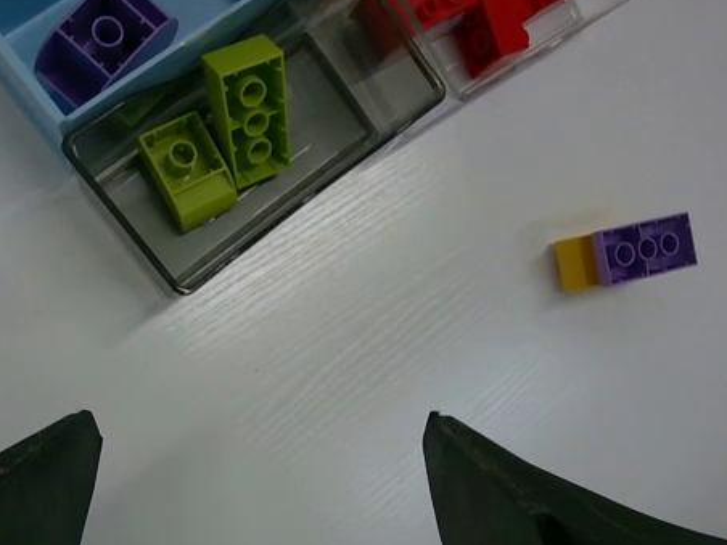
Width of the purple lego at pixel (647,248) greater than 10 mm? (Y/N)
Y
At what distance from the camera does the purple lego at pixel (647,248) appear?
Approximately 359 mm
